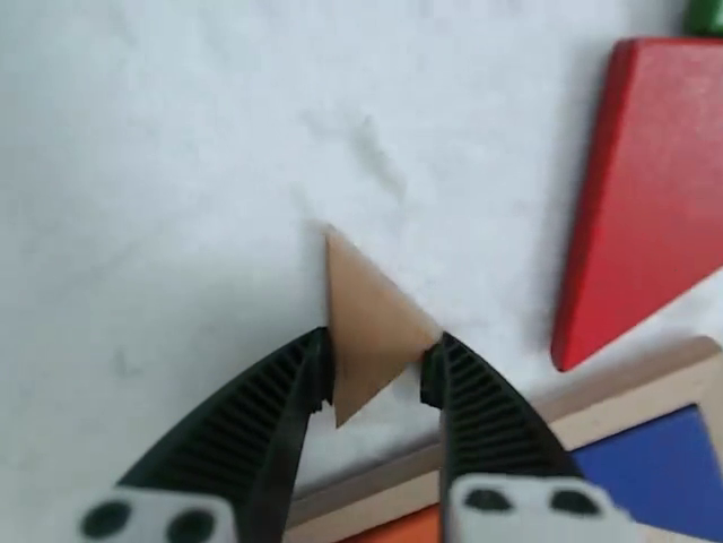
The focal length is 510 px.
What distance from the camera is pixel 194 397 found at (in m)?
0.140

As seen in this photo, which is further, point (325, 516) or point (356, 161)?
point (325, 516)

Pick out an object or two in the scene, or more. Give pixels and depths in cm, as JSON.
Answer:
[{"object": "tan triangle", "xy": [364, 307], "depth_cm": 12.3}]

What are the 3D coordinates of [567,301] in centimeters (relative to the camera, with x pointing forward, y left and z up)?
(12.1, -4.6, -0.7)

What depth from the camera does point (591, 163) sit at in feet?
0.365

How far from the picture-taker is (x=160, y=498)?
7.6 cm

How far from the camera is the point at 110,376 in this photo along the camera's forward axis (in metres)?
0.139

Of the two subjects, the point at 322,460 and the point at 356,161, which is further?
the point at 322,460

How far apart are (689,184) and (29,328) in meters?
0.163

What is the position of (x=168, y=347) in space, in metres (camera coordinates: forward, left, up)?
(0.135, 0.054, -0.020)

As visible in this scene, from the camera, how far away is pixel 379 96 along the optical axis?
0.109 meters

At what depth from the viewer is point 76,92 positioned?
0.112 m

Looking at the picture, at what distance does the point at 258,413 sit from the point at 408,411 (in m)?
0.054

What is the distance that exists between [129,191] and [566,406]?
0.389 ft

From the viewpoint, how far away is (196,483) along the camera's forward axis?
83mm

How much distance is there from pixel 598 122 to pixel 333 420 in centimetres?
9.9

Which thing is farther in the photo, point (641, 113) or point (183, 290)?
point (183, 290)

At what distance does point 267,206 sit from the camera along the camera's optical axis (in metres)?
0.119
